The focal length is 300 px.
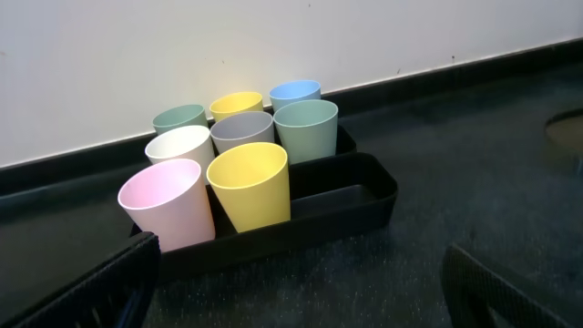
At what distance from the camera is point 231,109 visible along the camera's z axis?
17.62 inches

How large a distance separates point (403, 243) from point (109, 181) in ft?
1.43

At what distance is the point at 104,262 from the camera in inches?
2.96

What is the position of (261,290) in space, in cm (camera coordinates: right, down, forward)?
(-2.0, 11.0, 25.9)

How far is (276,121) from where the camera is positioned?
0.36 m

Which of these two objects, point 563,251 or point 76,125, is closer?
point 563,251

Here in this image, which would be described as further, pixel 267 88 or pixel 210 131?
pixel 267 88

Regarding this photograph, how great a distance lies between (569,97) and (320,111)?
1.327ft

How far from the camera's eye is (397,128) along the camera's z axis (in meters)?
0.46

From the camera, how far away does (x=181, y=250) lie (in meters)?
0.26

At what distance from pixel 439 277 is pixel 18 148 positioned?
599mm

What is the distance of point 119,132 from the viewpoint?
1.553 ft

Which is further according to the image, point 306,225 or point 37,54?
point 37,54

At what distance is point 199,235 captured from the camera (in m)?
0.28

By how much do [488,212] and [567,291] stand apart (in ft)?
0.28

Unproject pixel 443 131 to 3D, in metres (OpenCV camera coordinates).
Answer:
(0.231, -0.049, 0.429)

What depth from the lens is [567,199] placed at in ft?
0.94

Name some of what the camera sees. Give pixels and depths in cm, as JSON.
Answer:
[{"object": "white wall", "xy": [272, 36], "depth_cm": 44.2}, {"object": "tray", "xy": [365, 186], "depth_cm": 34.3}]
